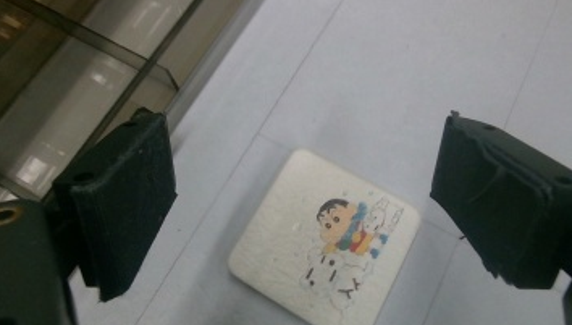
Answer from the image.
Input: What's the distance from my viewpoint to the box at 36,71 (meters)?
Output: 0.166 m
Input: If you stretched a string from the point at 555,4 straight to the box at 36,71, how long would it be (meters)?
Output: 0.254 m
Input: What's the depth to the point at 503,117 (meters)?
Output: 0.153 m
